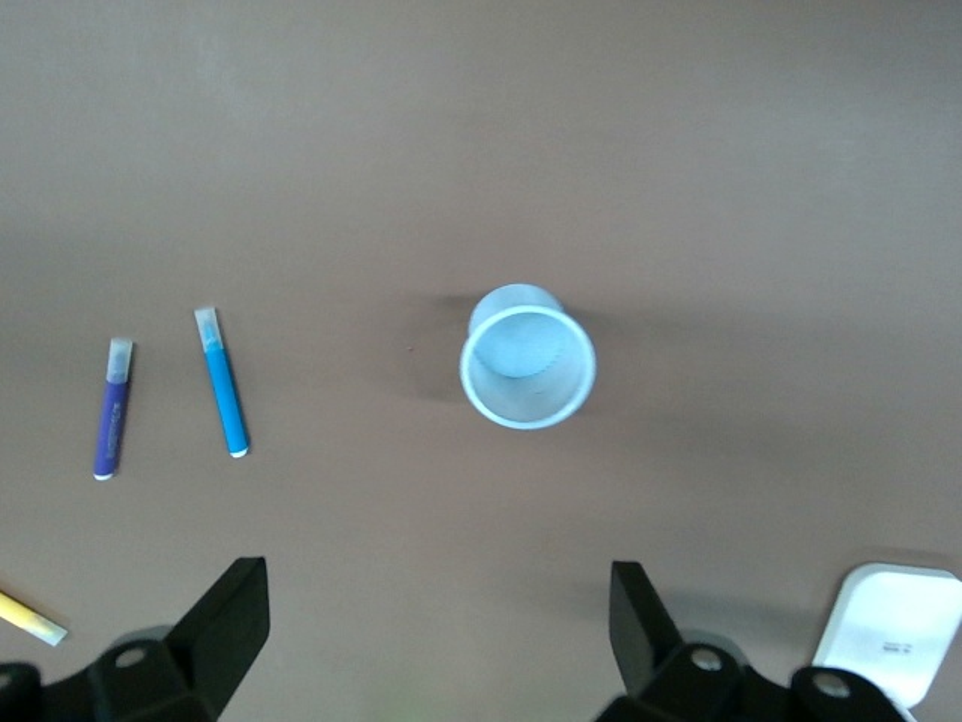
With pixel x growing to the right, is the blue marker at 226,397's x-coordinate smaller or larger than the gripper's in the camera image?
smaller
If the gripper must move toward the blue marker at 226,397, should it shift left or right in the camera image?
left
